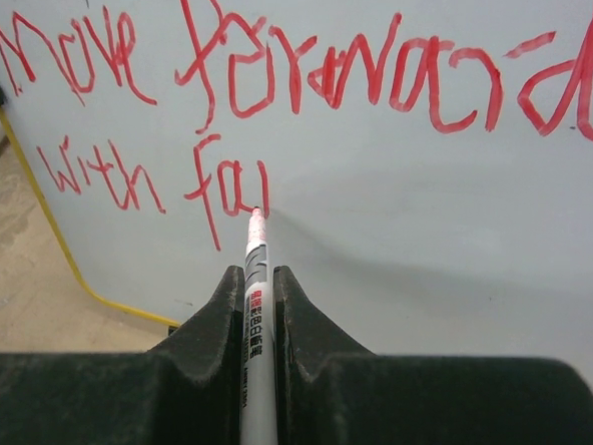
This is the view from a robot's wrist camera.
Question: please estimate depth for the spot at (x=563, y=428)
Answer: around 3.3 cm

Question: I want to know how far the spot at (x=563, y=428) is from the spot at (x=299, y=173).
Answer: around 17.5 cm

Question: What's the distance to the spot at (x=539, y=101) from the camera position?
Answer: around 15.1 cm

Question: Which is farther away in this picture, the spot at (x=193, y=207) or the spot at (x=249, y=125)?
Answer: the spot at (x=193, y=207)

